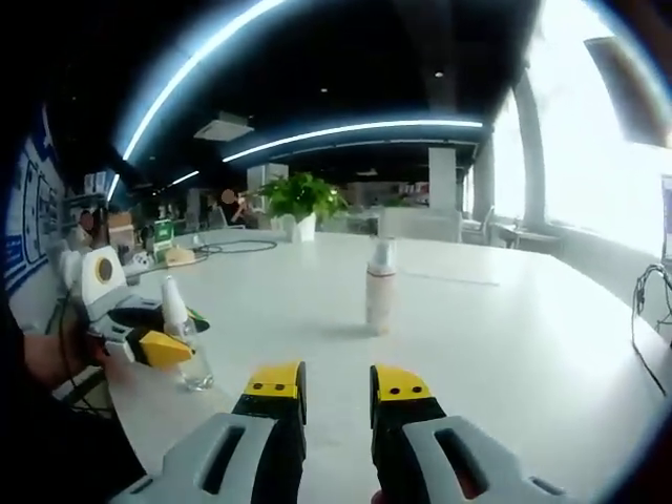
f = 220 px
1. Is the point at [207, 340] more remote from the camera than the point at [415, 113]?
no
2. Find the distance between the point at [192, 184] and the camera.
4.61 m
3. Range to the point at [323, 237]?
1.16 m
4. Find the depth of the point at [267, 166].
4.92 m
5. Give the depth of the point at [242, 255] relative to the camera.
0.74 m
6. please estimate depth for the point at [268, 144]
4.02 m
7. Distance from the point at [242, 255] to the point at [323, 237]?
0.50 m
